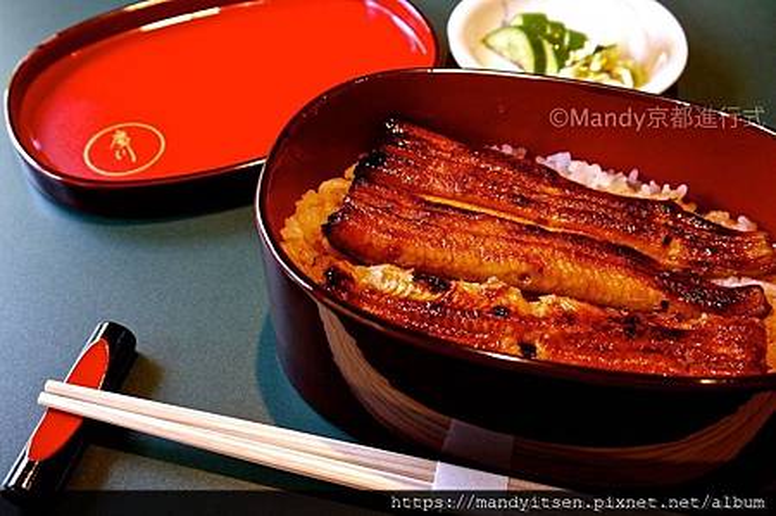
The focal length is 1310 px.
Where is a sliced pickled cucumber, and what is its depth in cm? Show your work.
Location: (516, 47)
Opposite edges: (490, 33), (544, 66)
Size in the image = sqrt((544 - 490)**2 + (66 - 33)**2) = 63 px
Real size ~ 2.5 cm
Distance = focal length * real size / size in the image = 1310 * 2.5 / 63 = 52.0 cm
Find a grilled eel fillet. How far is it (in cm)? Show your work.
Location: (519, 254)
Opposite edges: (330, 216), (768, 309)
Size in the image = sqrt((768 - 330)**2 + (309 - 216)**2) = 448 px
Real size ~ 14.0 cm
Distance = focal length * real size / size in the image = 1310 * 14.0 / 448 = 40.9 cm
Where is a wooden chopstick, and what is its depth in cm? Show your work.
Location: (249, 444)
Opposite edges: (42, 396), (431, 482)
Size in the image = sqrt((431 - 42)**2 + (482 - 396)**2) = 398 px
Real size ~ 11.7 cm
Distance = focal length * real size / size in the image = 1310 * 11.7 / 398 = 38.5 cm
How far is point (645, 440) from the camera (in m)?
0.357
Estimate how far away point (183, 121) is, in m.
0.515
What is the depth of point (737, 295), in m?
0.396
